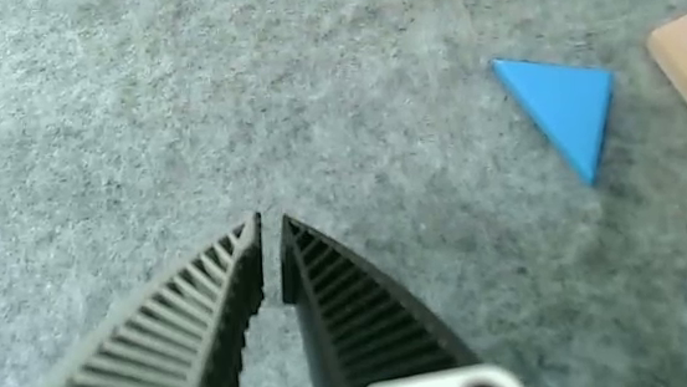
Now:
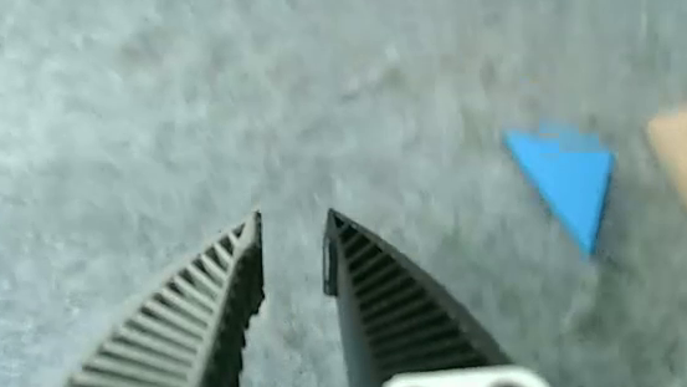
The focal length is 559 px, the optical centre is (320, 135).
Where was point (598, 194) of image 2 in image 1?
[597, 116]
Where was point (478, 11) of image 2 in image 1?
out of view
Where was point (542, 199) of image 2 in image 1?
[536, 127]
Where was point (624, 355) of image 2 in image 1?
[633, 286]
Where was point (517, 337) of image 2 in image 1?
[516, 276]
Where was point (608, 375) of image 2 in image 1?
[616, 309]
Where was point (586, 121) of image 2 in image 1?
[581, 39]
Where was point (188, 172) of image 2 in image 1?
[155, 131]
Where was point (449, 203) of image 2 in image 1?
[436, 140]
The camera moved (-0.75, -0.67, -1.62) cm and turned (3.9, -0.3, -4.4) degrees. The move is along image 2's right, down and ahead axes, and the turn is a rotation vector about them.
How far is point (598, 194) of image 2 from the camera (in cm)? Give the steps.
In image 1: (597, 116)
Lens distortion: small
Corrected for the turn = (597, 116) rotated by (-3.9, 0.3, 4.4) degrees = (600, 176)
Parallax in y = 176 − 194 = -18 px
Pixels from centre = 176 − 135 = 41 px
Depth = (focal length × move down − pixels from centre × move ahead) ÷ parallax = (559 × (-0.67) − 41 × (-1.62)) ÷ (-18) = (-374.53 − (-66.42)) ÷ (-18) = -308.11 ÷ (-18) = 17.1 cm
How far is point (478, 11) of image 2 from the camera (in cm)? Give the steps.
In image 1: out of view, so can't triangulate
Depth ≈ 22.5 cm
